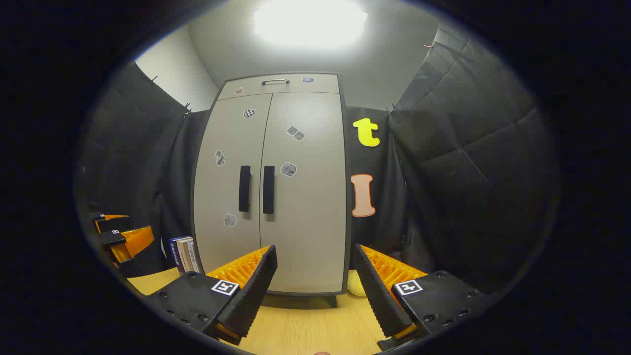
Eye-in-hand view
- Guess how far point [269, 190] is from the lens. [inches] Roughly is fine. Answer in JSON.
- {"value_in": 16}
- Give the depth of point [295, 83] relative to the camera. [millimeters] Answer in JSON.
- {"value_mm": 507}
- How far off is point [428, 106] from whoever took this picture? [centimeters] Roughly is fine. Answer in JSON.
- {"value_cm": 60}
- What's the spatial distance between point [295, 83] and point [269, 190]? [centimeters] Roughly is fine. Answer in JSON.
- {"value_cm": 47}
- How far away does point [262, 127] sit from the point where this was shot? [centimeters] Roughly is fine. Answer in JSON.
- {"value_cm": 47}
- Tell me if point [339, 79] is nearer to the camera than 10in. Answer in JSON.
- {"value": false}
